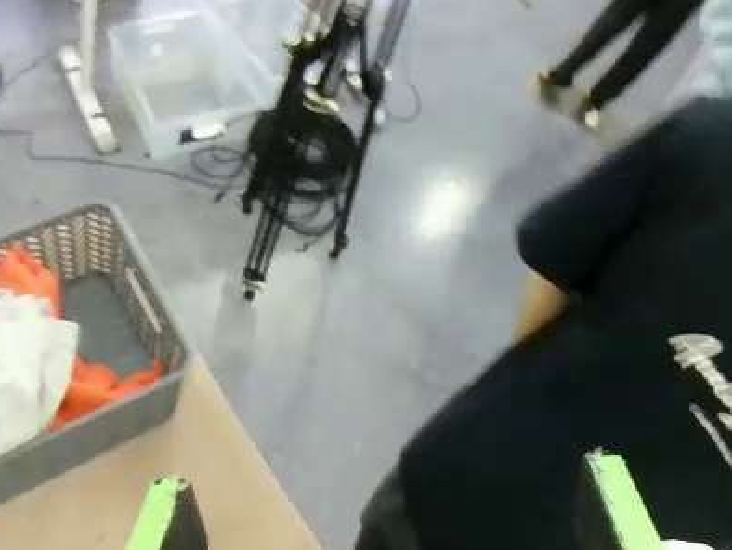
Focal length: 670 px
am i right that pixel (357, 23) is further from camera than pixel (469, 448)
[A] No
[B] Yes
=> B
How far does the camera sit from pixel (49, 39)?
[A] 221cm
[B] 126cm
=> A
Tell me by how much pixel (450, 125) is farther from the camera than pixel (64, 104).
[A] 47cm
[B] 17cm
[C] 28cm
=> A
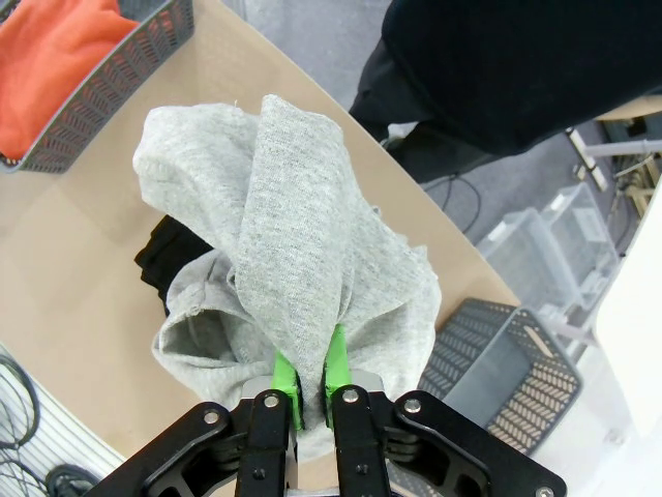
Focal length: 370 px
am i right that pixel (588, 456) is further from camera than pixel (598, 327)
[A] Yes
[B] No
=> A
How far does the camera sit from pixel (64, 389)?
[A] 43cm
[B] 94cm
[C] 450cm
[D] 206cm
=> A
Tell me by how much pixel (127, 204) is farther from the camera than pixel (137, 52).
[A] 9cm
[B] 19cm
=> A
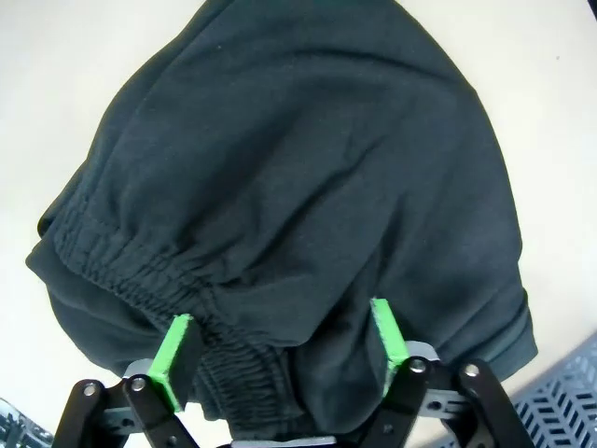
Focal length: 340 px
am i right that pixel (22, 228) is further from camera than pixel (262, 317)
[A] No
[B] Yes
=> B
How far does the camera sit from pixel (448, 136)?
[A] 11cm
[B] 19cm
=> A
Tell me by how much pixel (329, 159) is farther from the camera than pixel (505, 393). I need it in cm.
=> 4cm.
